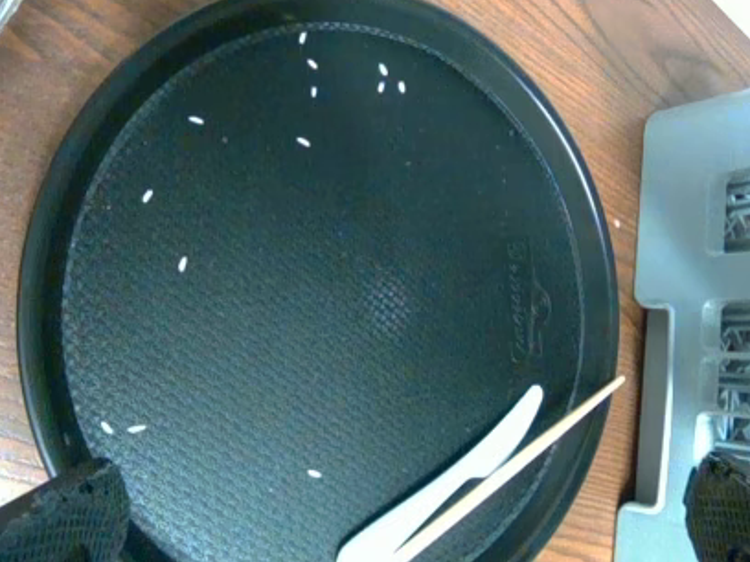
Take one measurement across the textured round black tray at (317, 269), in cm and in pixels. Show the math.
Actual span ≈ 34.1 cm
Opposite edges: (50, 471), (534, 87)
Span in pixels = √((534 - 50)² + (471 - 87)²) = 618 px
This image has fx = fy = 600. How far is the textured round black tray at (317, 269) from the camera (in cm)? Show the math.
Distance from the camera = focal length · actual span / span in pixels = 600 · 34.1 / 618 = 33.1 cm
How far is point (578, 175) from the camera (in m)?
0.414
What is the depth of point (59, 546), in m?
0.077
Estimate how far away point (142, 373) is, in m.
0.270
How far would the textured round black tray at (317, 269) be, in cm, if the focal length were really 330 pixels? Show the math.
Distance from the camera = focal length · actual span / span in pixels = 330 · 34.1 / 618 = 18.2 cm
